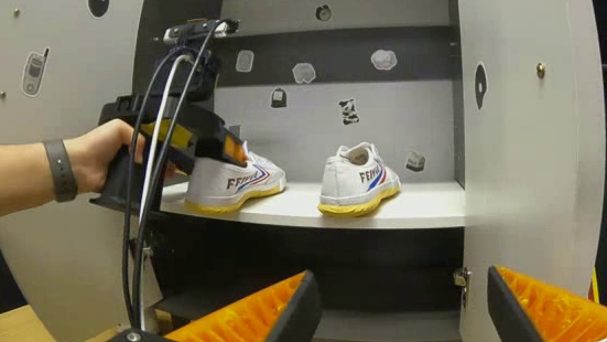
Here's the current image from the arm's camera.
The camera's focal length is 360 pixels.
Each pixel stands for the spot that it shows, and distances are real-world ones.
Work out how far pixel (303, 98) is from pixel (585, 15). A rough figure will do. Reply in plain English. Going straight from pixel (303, 98) to pixel (585, 15) covers 61 cm.
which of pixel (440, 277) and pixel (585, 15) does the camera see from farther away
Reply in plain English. Out of pixel (440, 277) and pixel (585, 15), the one further from the camera is pixel (440, 277).
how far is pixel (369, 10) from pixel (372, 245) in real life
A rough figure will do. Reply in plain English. From pixel (372, 245) to pixel (369, 10) it is 53 cm.
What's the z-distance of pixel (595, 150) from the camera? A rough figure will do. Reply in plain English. The distance from the camera to pixel (595, 150) is 11 cm.
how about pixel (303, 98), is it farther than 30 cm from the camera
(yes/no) Yes.
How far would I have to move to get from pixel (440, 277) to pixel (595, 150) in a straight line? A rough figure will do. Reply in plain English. distance from pixel (440, 277) to pixel (595, 150) is roughly 54 cm
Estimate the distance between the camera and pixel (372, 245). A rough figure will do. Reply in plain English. Pixel (372, 245) lies at roughly 68 cm from the camera.
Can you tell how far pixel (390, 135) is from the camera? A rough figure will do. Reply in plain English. In this image, the depth of pixel (390, 135) is roughly 65 cm.
